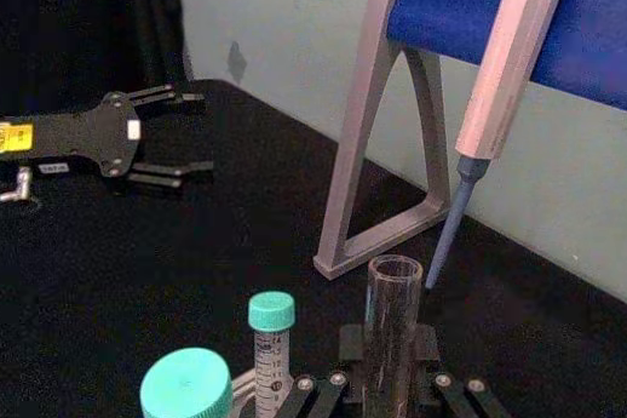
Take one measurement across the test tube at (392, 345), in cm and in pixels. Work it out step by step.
True size ~ 1.5 cm
Endpoints: (363, 343), (411, 347)
Apparent size = sqrt((411 - 363)**2 + (347 - 343)**2) = 48 px
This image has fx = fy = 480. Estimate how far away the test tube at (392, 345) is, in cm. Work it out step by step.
Depth = focal length * true size / apparent size = 480 * 1.5 / 48 = 15.0 cm
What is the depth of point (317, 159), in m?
0.614
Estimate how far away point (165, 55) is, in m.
0.932
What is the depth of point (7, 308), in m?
0.381
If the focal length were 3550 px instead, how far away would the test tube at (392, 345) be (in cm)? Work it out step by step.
Depth = focal length * true size / apparent size = 3550 * 1.5 / 48 = 110.9 cm
